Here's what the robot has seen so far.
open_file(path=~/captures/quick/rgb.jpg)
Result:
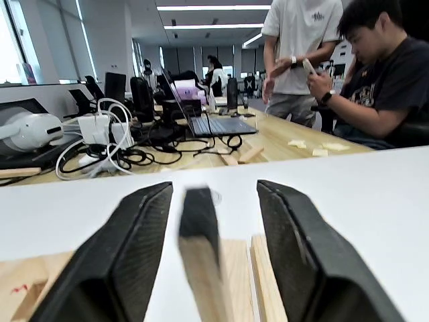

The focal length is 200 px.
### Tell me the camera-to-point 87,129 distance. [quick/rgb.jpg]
Somewhere near 54.3 cm.

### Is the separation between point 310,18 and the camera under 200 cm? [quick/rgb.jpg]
yes

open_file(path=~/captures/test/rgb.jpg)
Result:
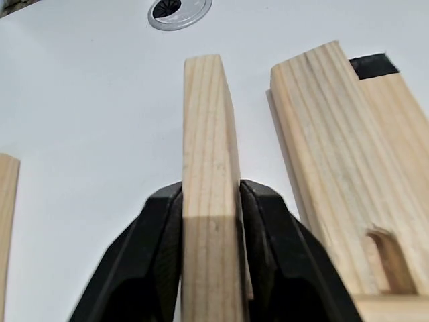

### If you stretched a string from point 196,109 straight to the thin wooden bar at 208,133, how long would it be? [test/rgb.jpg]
Approximately 1.6 cm.

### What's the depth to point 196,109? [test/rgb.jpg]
It's about 10.0 cm away.

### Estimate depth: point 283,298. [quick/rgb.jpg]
It's roughly 6.9 cm from the lens.

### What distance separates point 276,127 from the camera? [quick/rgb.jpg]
It's roughly 82.9 cm from the lens.

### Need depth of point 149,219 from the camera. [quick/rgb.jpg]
7.1 cm, roughly.

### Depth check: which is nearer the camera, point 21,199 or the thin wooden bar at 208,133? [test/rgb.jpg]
The thin wooden bar at 208,133, it seems.

